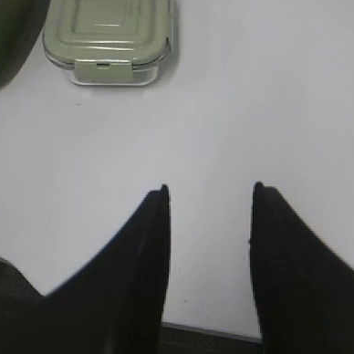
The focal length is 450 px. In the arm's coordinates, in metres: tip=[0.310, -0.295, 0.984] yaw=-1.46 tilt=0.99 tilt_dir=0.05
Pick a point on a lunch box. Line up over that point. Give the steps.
Lunch box: pixel (108, 15)
Where the gripper would land: (180, 333)
Offset right in the image ≈ -0.068 m
Offset up in the image ≈ 0.241 m
Image right, in the arm's axes = (cos(yaw), sin(yaw)) = (cos(-1.46), sin(-1.46)) = (0.111, -0.994)
Image up, in the arm's axes = (-sin(yaw), cos(yaw)) = (0.994, 0.111)
Move = offset right * image right + offset up * image up = -0.068 * (0.111, -0.994) + 0.241 * (0.994, 0.111) = (0.232, 0.094) m
Goal = tip + move = (0.310, -0.295) + (0.232, 0.094) = (0.542, -0.201) m
Length of the move = sqrt(0.232^2 + 0.094^2) = 0.250 m
Lined up before the move (within 0.02 m)? 0.250 >= 0.02, so no
